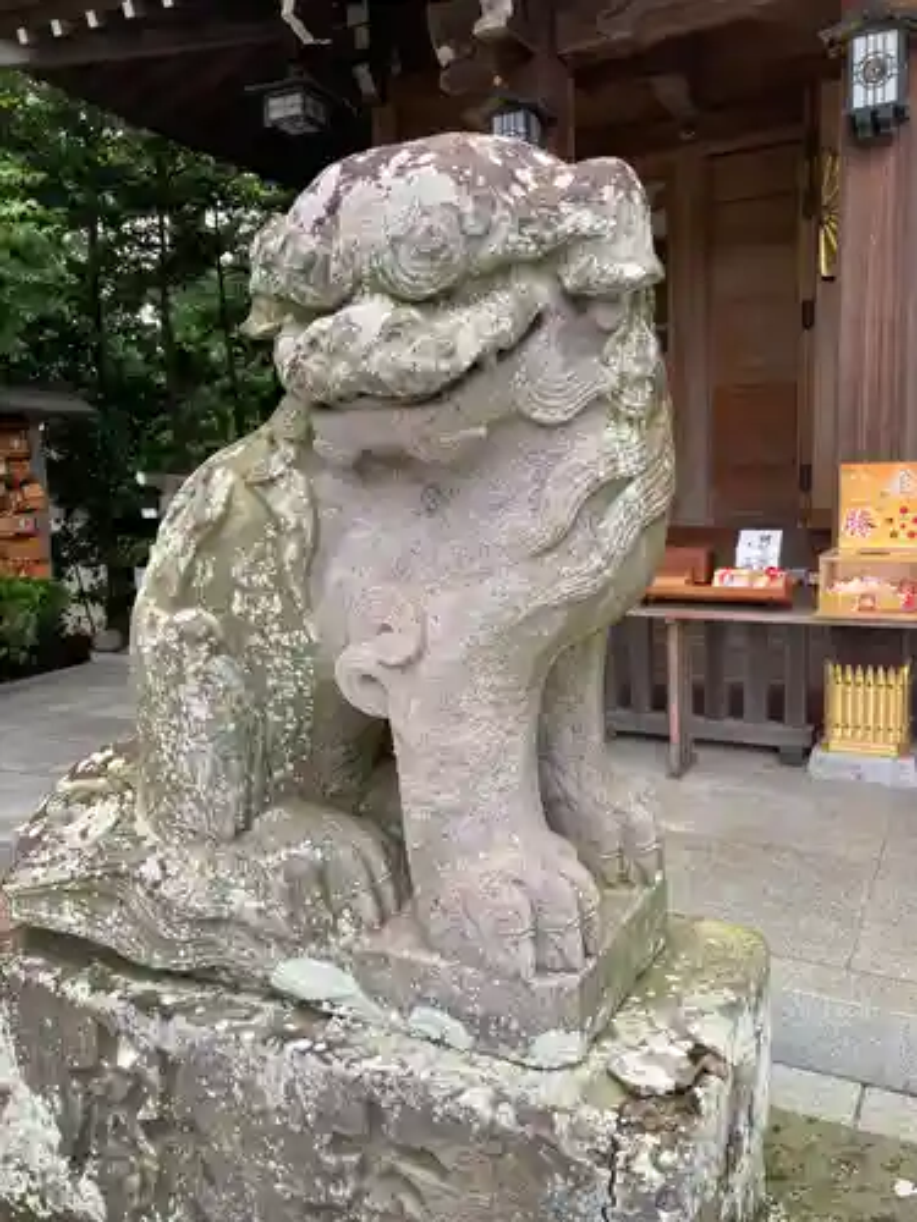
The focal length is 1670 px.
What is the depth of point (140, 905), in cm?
179.3
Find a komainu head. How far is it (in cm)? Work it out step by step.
Pixel: (456, 272)
Endpoints: (255, 287), (656, 262)
Size in the image = sqrt((656 - 255)^2 + (287 - 262)^2) = 402 px
Physical size: about 38.0 cm
Depth = focal length * physical size / size in the image = 1670 * 38.0 / 402 = 157.9 cm
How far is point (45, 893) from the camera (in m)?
1.87
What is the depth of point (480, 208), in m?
1.56
